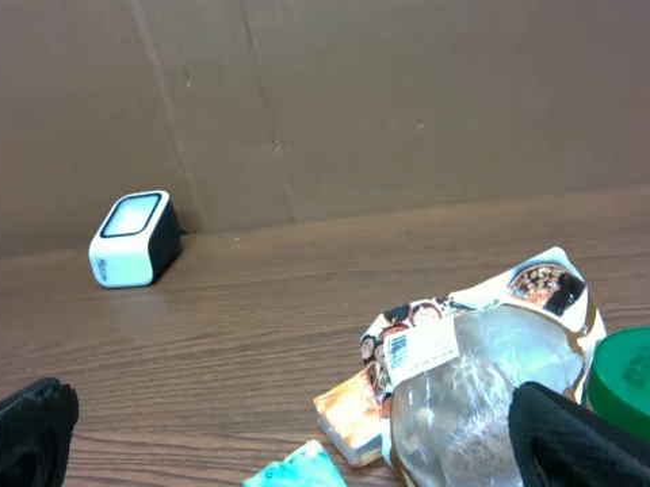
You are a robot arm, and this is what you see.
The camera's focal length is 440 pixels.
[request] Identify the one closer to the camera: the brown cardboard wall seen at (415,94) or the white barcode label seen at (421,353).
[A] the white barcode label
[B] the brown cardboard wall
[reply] A
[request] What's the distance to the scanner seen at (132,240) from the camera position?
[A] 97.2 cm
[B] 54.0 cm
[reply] B
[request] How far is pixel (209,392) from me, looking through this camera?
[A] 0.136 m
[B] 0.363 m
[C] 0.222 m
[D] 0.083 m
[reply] B
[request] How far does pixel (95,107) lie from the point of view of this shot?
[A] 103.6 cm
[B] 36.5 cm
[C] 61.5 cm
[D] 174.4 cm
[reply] C
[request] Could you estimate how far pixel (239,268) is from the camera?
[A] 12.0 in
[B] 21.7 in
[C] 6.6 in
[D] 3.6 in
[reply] B
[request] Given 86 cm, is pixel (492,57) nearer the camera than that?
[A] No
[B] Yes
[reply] B
